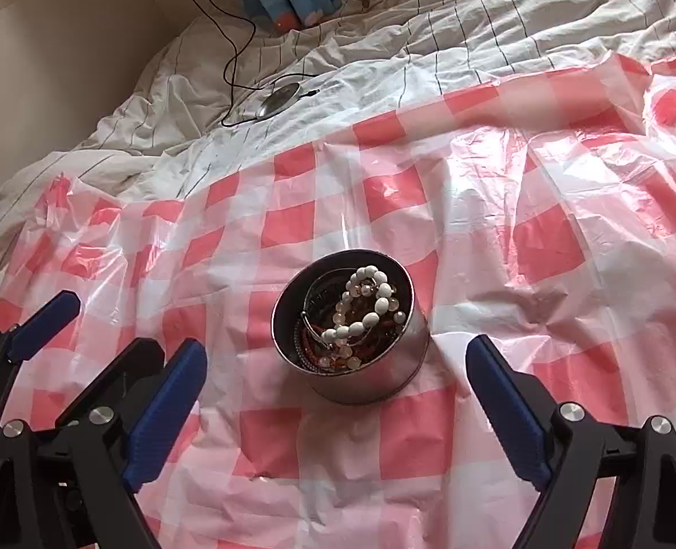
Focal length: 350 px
shallower of the spot at (48, 176) and the spot at (289, 311): The spot at (289, 311)
the spot at (323, 176) depth value: 37.9 cm
the spot at (259, 235) observed depth: 35.6 cm
